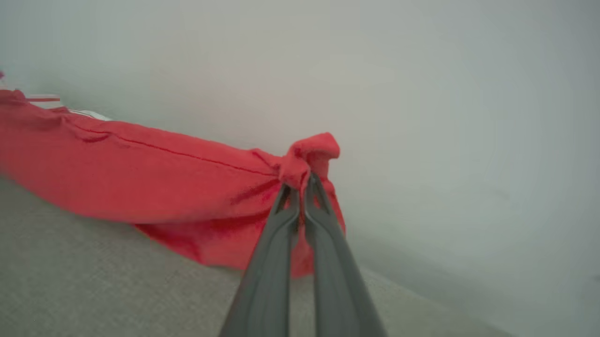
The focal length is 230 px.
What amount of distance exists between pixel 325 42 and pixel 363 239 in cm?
30.4

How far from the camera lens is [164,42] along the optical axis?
32.1cm

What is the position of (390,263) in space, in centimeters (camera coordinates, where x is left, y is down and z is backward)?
(-15.8, 16.6, -39.3)

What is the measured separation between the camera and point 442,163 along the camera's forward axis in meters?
0.275

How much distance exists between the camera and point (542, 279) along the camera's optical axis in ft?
1.008

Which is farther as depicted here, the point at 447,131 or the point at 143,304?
the point at 447,131

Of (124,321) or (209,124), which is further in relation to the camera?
(209,124)

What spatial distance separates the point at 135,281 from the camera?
17.4cm

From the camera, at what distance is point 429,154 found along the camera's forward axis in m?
0.275

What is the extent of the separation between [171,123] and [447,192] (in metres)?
0.441

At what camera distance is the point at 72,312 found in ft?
0.478

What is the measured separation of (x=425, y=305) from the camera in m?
0.260

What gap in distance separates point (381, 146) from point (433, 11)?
0.147 m

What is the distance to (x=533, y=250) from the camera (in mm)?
290

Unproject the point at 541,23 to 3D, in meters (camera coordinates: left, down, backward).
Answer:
(-0.207, -0.123, -0.181)

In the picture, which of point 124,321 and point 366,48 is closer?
point 124,321

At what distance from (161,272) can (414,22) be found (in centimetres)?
31.7

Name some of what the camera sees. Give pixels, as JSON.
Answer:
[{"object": "garment", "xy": [155, 173]}]
